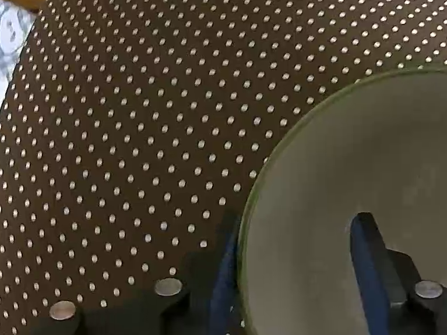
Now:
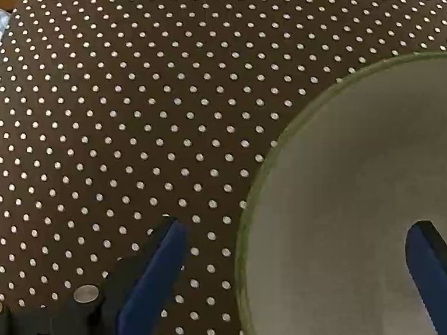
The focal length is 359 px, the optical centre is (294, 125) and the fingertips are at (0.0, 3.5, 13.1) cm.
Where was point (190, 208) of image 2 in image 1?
[200, 204]
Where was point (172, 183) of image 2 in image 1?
[186, 179]
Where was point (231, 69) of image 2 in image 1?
[243, 76]
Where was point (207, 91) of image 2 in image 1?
[221, 97]
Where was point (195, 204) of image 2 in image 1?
[205, 201]
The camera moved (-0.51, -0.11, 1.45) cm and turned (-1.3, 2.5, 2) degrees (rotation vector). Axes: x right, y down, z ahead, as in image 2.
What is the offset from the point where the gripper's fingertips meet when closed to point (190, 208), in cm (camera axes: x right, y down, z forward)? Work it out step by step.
Same point in image 1: (200, 204)
Lens distortion: small
Corrected for the turn = (200, 204) rotated by (1.3, -2.5, -2) degrees = (186, 200)
Parallax in y = 200 - 208 = -8 px, too small to triangulate
Depth ≈ 17.8 cm
Right of the camera ≈ -5.4 cm
Down from the camera ≈ 4.3 cm
From the fingertips = (right, down, depth) - fingertips = (-5.4, 4.3, 17.8) - (0.0, 3.5, 13.1) = (-5.4, 0.8, 4.7) cm
Would closing now pinch that exact spot? no
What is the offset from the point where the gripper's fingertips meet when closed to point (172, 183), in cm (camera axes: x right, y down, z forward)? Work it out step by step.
Same point in image 1: (186, 179)
Lens distortion: small
Corrected for the turn = (186, 179) rotated by (1.3, -2.5, -2) degrees = (171, 175)
Parallax in y = 175 - 183 = -8 px, too small to triangulate
Depth ≈ 18.2 cm
Right of the camera ≈ -6.5 cm
Down from the camera ≈ 3.1 cm
From the fingertips = (right, down, depth) - fingertips = (-6.5, 3.1, 18.2) - (0.0, 3.5, 13.1) = (-6.5, -0.4, 5.1) cm
Would closing now pinch that exact spot? no
